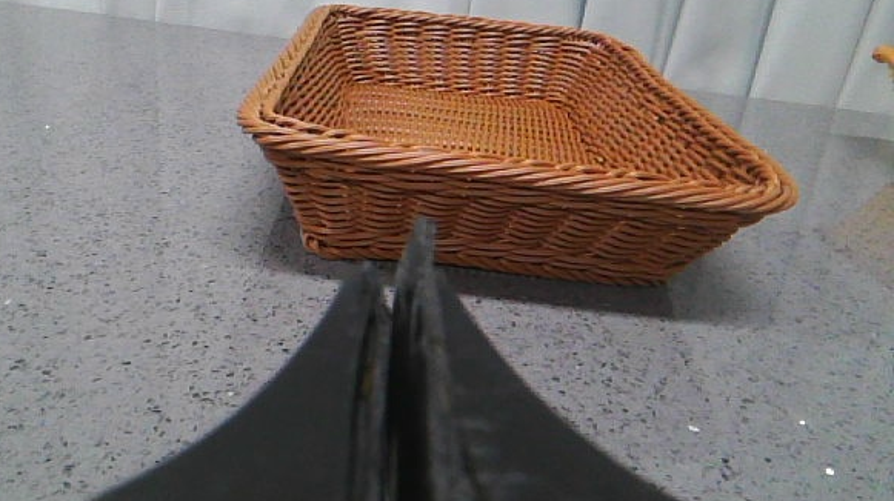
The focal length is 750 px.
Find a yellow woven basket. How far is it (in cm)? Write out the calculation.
Location: (628, 182)
Edges: (241, 122), (785, 172)
Size in the image = sqrt((785 - 241)^2 + (172 - 122)^2) = 546 px
Real size ≈ 23.8 cm
Depth = focal length * real size / size in the image = 750 * 23.8 / 546 = 32.7 cm
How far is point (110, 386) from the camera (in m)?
0.249
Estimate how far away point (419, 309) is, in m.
0.102
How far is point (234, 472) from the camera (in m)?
0.063
